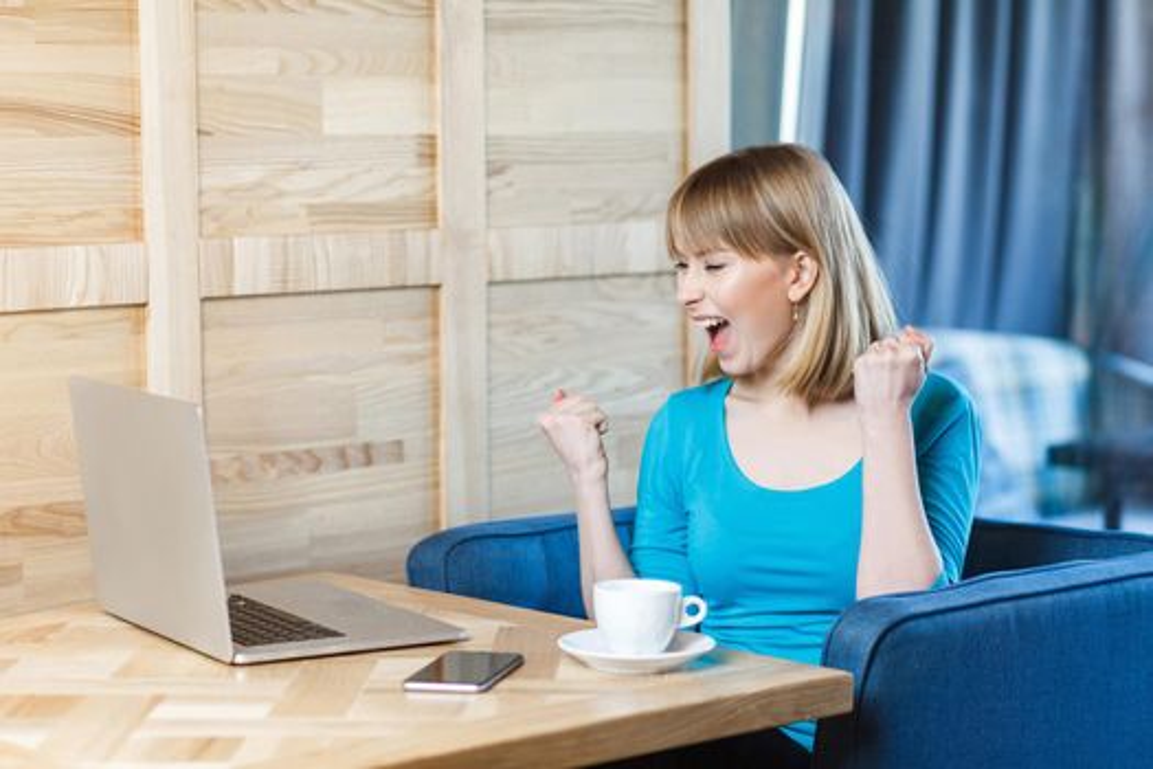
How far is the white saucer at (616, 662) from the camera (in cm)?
243.1
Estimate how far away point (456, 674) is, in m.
2.405
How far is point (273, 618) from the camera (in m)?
2.576
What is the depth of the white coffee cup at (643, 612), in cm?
242.5
